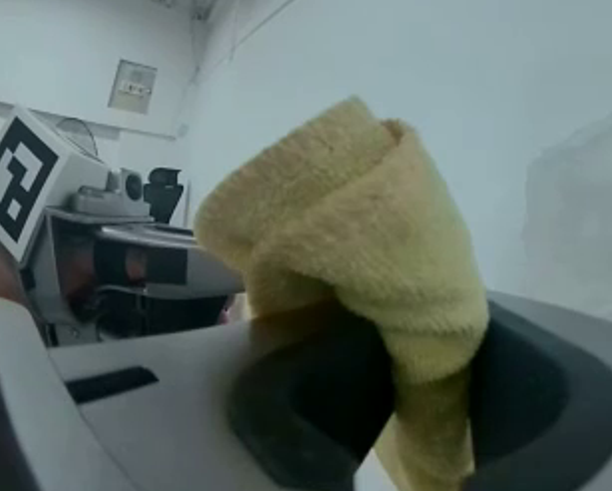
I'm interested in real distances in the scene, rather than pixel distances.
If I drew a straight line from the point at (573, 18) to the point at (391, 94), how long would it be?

44.2 cm

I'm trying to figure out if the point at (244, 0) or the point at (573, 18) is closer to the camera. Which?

The point at (573, 18)

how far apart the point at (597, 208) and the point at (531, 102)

33.1 cm

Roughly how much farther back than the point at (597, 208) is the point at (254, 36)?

140.6 cm

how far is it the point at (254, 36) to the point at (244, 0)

62.5 cm

